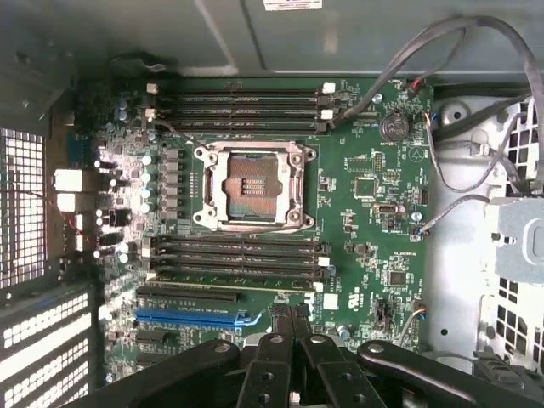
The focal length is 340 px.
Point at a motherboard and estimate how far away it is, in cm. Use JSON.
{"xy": [239, 206], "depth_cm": 28.3}
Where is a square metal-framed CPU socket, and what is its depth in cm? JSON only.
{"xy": [253, 178], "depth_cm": 28.1}
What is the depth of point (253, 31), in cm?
20.6
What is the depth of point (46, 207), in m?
0.267
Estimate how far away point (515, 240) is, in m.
0.191
